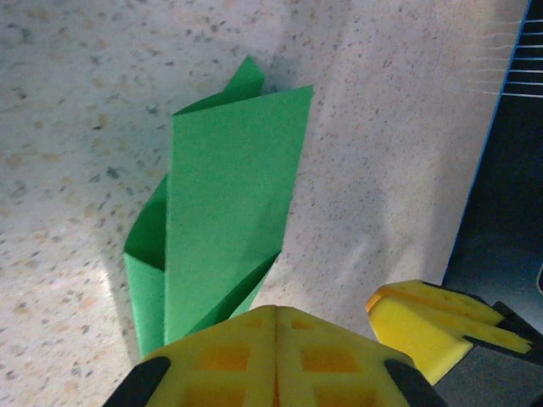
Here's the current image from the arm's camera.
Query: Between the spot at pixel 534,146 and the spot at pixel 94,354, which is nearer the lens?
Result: the spot at pixel 94,354
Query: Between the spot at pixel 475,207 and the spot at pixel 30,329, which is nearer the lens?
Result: the spot at pixel 30,329
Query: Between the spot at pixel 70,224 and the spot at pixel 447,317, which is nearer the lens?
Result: the spot at pixel 70,224
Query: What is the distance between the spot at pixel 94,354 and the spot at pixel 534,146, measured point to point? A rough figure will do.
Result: 66 cm
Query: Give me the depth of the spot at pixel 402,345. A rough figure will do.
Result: 14 cm
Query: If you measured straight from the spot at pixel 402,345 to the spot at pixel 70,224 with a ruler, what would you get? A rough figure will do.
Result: 14 cm
